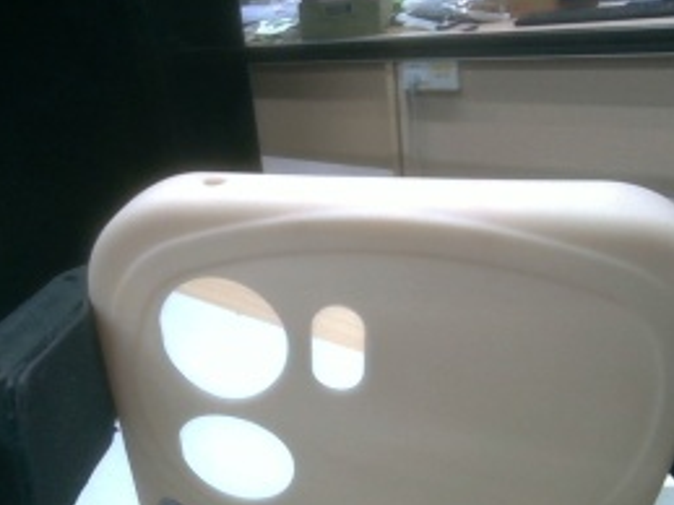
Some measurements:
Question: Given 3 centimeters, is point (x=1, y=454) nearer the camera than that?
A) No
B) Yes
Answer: A)

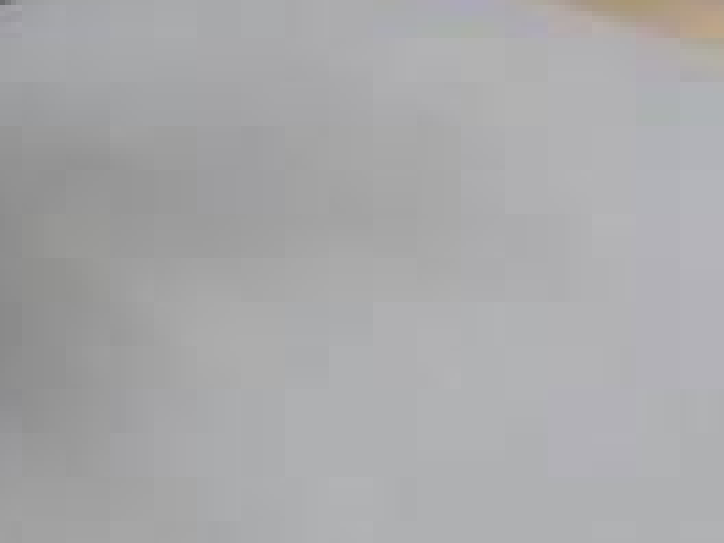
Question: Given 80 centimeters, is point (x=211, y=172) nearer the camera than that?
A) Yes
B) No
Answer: A)

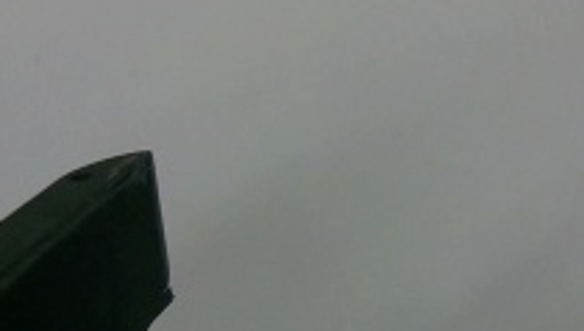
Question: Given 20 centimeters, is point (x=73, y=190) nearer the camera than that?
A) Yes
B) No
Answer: A)

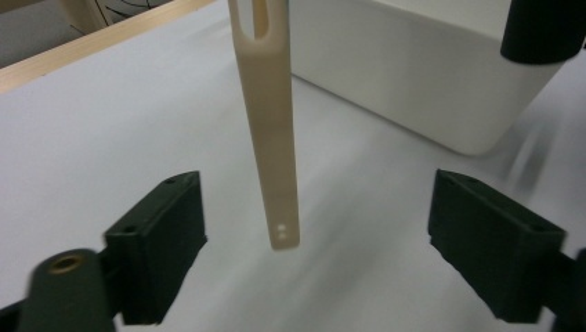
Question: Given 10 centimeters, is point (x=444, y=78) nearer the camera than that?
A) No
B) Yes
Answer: A)

